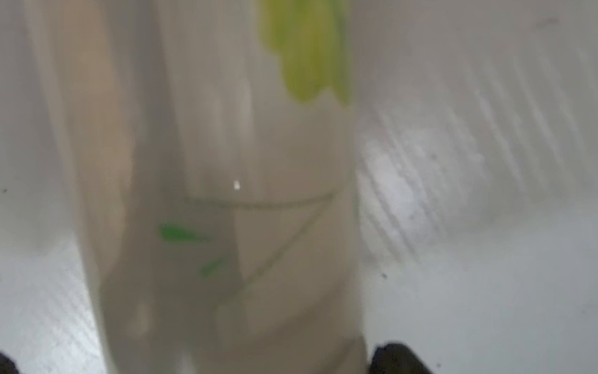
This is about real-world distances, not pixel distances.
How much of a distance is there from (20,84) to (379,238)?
9.1 cm

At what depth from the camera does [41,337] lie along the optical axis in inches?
4.75

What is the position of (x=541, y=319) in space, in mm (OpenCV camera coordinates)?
(55, 28, 140)

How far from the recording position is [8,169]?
3.95 inches

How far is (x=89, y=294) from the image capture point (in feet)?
0.39

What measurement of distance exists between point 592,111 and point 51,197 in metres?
0.12

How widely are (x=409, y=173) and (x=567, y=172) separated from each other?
0.03m

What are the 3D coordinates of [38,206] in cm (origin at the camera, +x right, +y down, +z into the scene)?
(-6.2, 0.5, 10.6)

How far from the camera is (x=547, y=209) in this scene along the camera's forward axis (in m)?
0.13

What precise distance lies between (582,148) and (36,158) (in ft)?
0.40

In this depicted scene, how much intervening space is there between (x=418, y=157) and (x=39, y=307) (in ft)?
0.33

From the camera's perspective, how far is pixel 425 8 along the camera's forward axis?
0.343ft

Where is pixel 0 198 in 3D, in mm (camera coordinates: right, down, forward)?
(-71, 3, 103)

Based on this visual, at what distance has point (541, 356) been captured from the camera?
14.4cm

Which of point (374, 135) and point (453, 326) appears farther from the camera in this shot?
point (453, 326)

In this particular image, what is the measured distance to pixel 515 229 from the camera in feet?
0.42

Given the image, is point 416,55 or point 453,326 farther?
point 453,326

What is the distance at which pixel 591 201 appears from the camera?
12.9cm

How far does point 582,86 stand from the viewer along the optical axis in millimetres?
117
